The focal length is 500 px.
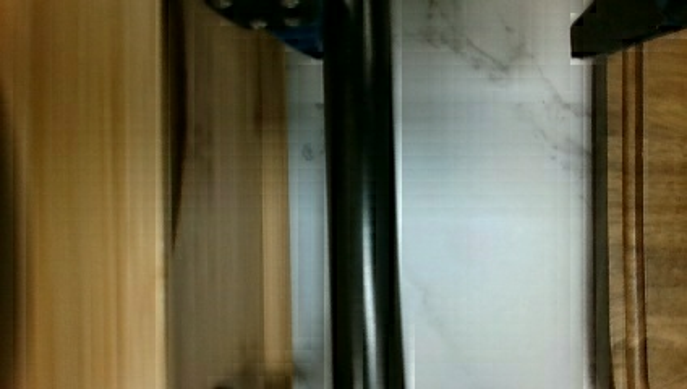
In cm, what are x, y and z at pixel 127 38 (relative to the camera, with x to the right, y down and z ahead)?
(-4.9, -3.3, 11.0)

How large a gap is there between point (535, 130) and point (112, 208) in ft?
0.598

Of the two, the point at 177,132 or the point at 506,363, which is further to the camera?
the point at 506,363

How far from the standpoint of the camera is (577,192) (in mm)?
223

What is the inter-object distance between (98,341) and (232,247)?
68mm

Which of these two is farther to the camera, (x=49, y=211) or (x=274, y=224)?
(x=274, y=224)

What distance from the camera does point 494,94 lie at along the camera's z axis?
230mm

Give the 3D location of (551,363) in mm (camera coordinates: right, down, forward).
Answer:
(88, 77, 221)

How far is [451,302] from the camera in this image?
0.227m

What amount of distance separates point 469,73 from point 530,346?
126 mm

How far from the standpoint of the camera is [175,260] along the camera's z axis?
0.124 metres

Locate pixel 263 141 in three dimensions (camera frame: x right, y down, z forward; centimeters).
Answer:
(-3.6, -2.0, 20.8)

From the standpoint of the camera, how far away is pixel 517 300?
22.4 cm

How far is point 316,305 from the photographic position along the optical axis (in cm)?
22.9

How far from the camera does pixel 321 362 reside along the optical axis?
0.747 feet

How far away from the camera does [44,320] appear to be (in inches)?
4.20

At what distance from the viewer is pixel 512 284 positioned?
0.736 feet

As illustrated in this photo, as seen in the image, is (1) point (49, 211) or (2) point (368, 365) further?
(2) point (368, 365)

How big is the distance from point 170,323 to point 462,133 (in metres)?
0.161

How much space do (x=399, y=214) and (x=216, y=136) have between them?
10.2cm

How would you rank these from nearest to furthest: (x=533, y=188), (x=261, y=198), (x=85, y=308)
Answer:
(x=85, y=308) < (x=261, y=198) < (x=533, y=188)

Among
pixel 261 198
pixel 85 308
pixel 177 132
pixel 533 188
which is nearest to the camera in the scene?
pixel 85 308
